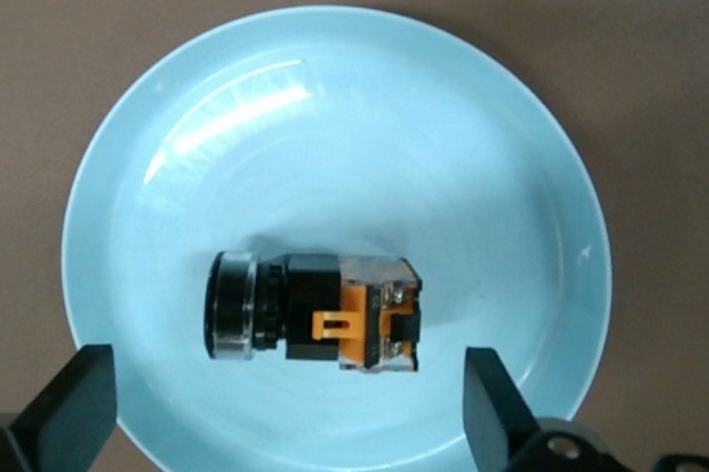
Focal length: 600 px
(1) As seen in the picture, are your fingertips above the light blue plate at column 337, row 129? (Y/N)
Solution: N
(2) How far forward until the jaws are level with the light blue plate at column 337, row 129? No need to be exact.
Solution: 5 cm
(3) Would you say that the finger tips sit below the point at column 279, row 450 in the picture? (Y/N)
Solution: N
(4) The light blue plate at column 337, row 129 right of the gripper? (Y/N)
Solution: Y
